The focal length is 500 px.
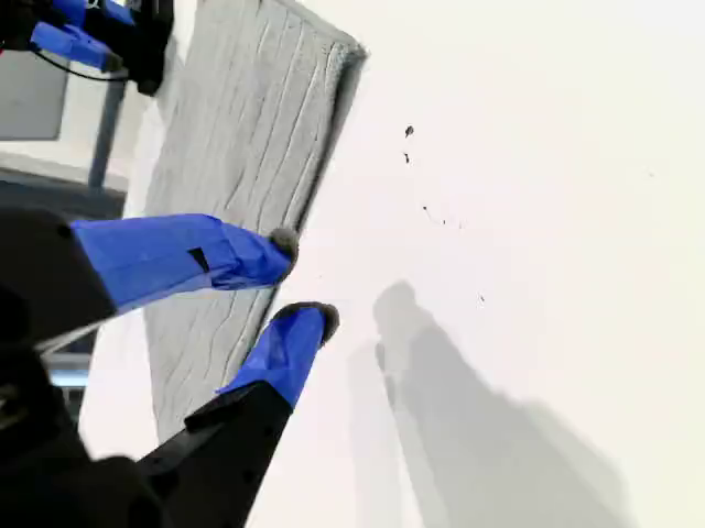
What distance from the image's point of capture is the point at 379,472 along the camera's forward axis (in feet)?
0.481

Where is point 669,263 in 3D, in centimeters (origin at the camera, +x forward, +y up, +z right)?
(9.0, 0.0, 5.6)

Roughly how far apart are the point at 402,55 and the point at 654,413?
126 millimetres

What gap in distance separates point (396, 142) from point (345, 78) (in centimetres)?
4.8

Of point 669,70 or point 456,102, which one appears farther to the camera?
point 456,102

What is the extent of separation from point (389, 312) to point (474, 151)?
54 millimetres

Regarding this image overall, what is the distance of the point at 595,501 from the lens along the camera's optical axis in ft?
0.314

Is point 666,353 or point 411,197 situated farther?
point 411,197

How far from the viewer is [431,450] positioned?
0.131 m

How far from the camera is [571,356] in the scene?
0.103 meters

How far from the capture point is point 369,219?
16.4 centimetres

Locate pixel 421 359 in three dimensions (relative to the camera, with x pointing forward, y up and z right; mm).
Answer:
(139, -27, 18)

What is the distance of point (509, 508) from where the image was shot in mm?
109

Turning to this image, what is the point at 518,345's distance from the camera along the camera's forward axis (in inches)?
4.48

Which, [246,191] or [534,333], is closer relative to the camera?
[534,333]

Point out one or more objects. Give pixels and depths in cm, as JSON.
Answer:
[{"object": "towel", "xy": [242, 165], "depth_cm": 27.2}]

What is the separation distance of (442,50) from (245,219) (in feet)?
0.476

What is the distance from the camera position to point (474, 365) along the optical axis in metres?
0.123
